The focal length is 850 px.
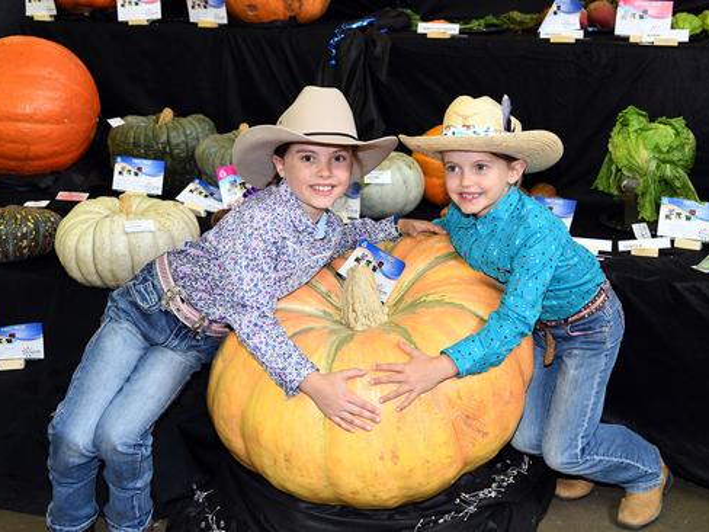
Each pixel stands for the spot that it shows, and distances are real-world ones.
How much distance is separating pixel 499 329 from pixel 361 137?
167cm

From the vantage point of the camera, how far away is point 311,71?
3624 mm

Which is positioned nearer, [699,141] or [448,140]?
[448,140]

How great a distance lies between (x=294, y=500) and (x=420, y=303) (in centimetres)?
62

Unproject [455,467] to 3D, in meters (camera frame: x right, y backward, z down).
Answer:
(0.25, -2.07, 0.49)

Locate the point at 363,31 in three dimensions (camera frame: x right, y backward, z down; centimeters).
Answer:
(4, -347, -96)

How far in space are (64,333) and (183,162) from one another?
3.01 ft

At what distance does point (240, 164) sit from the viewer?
2.32 meters

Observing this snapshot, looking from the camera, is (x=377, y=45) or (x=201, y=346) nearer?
(x=201, y=346)

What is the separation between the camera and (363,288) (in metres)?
2.13

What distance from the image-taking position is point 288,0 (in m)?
3.78

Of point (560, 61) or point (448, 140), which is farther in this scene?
point (560, 61)

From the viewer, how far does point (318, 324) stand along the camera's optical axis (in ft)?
7.06

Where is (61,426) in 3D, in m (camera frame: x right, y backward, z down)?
(-0.77, -2.24, 0.42)

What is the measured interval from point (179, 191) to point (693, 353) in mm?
2089

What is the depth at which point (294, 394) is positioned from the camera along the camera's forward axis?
197 centimetres

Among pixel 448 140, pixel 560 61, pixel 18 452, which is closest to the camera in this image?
pixel 448 140

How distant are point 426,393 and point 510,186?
1.95 feet

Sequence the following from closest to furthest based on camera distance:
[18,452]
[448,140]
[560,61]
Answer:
[448,140] → [18,452] → [560,61]

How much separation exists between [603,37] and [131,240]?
6.41 ft

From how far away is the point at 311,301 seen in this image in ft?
7.35

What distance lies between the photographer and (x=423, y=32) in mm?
3473

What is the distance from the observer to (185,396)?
2663mm
